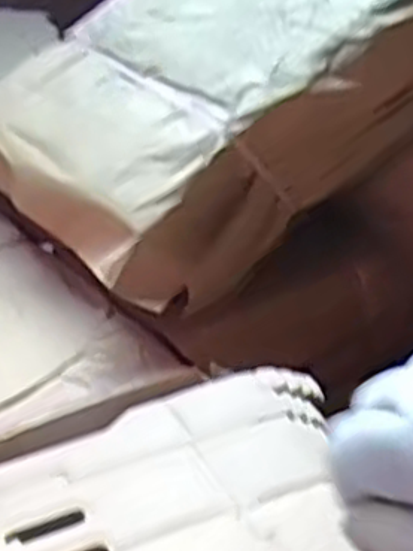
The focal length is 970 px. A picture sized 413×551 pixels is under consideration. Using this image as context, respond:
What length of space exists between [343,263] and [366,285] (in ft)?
0.137

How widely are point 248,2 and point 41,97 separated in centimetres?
29.4

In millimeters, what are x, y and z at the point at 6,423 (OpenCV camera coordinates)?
(-199, 148, 969)

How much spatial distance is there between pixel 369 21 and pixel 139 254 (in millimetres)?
384

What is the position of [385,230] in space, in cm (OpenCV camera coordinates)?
(23.2, -5.7, 126.2)

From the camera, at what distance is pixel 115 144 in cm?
116.4

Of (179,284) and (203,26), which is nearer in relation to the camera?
(179,284)

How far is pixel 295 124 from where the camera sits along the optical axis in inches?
44.81

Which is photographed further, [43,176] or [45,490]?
[43,176]

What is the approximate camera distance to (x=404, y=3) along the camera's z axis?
1158mm

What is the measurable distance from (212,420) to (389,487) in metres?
0.603

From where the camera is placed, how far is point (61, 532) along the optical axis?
751mm

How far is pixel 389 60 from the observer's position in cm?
115.9

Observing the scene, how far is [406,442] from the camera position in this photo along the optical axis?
0.858 ft

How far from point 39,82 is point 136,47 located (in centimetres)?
14.7

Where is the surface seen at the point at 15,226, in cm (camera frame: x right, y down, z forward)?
(-26.3, -6.5, 138.5)

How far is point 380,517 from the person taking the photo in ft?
0.884

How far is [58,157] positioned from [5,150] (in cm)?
10.9

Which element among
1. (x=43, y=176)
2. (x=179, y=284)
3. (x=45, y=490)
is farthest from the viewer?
(x=43, y=176)

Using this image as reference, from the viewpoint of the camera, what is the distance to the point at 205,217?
1092mm

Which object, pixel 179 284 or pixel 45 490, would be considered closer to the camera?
pixel 45 490

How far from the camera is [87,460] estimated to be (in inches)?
32.57

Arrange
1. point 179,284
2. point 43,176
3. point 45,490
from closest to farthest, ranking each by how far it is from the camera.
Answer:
point 45,490, point 179,284, point 43,176
